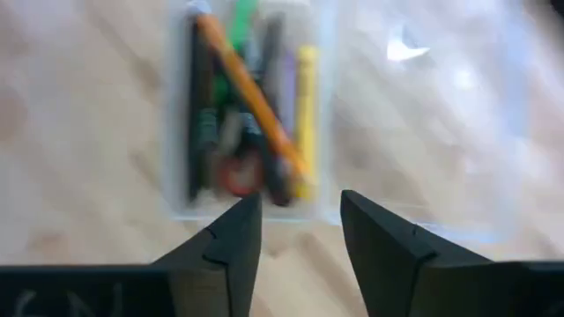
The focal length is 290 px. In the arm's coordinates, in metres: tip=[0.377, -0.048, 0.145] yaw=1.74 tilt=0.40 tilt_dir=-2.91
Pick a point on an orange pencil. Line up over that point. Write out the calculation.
Orange pencil: at (208, 22)
Spot straight below the gripper: (296, 185)
Error right in the image ≈ -0.084 m
Error up in the image ≈ 0.152 m
Image right, in the arm's axes = (cos(yaw), sin(yaw)) = (cos(1.74), sin(1.74)) = (-0.168, 0.986)
Image up, in the arm's axes = (-sin(yaw), cos(yaw)) = (-0.986, -0.168)
Move = error right × image right + error up × image up = -0.084 × (-0.168, 0.986) + 0.152 × (-0.986, -0.168) = (-0.136, -0.108) m
Target = tip + move = (0.377, -0.048) + (-0.136, -0.108) = (0.241, -0.156) m
Length of the move = √((-0.136)² + (-0.108)²) = 0.174 m
Lined up already (within 0.02 m)? 0.174 ≥ 0.02, so no
